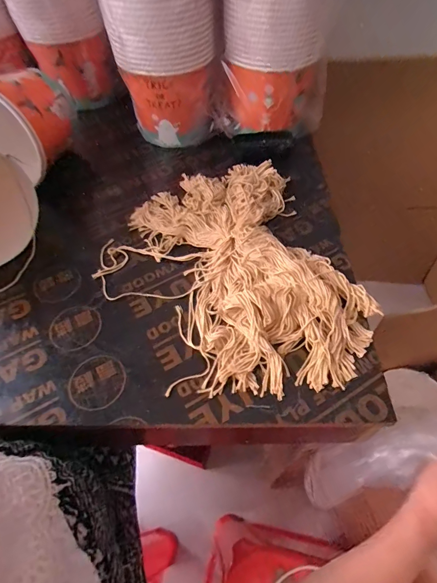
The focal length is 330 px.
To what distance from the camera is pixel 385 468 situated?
0.415 metres

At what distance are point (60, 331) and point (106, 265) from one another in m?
0.112

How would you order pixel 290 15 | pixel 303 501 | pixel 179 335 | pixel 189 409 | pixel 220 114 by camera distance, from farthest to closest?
pixel 303 501, pixel 220 114, pixel 290 15, pixel 179 335, pixel 189 409

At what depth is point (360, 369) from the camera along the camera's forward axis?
1.224 feet

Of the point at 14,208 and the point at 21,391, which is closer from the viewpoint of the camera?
the point at 21,391

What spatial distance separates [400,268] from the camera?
4.240 ft

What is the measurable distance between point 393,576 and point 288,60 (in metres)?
0.671

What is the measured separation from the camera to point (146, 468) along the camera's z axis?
106.0 cm

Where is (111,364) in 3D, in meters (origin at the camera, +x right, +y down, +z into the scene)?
(-0.125, 0.086, 0.391)

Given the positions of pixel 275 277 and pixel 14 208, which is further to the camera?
pixel 14 208

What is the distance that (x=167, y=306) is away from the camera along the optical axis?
0.432 meters

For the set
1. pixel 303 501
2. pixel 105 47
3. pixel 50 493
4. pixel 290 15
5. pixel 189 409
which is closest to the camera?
pixel 50 493

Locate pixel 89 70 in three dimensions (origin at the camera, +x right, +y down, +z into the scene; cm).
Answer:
(-28.1, -48.1, 73.0)

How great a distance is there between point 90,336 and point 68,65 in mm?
619

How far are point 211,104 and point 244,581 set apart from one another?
0.791m

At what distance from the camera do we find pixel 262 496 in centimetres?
99.5

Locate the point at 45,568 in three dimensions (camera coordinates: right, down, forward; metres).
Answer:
(-0.110, 0.176, 0.212)

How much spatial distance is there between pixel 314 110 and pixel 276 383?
0.505 meters

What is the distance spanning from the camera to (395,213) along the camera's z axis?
3.897ft

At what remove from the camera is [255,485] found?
1011 millimetres

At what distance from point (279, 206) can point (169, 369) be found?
0.303 m

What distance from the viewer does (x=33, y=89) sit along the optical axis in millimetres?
598

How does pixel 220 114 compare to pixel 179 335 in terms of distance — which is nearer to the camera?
pixel 179 335
